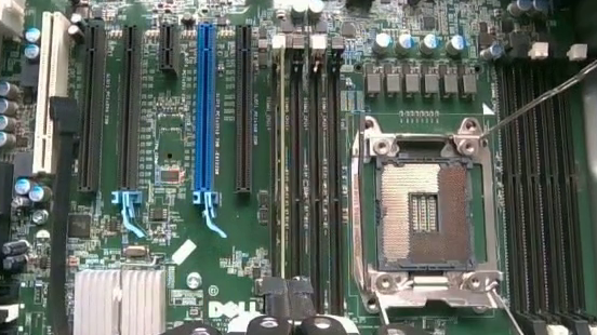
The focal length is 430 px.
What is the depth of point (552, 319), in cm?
20.8
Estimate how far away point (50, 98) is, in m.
0.209
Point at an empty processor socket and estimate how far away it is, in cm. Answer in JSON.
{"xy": [421, 204], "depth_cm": 22.5}
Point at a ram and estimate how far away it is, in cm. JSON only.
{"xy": [281, 163], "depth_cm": 22.6}
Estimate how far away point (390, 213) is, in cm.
22.5
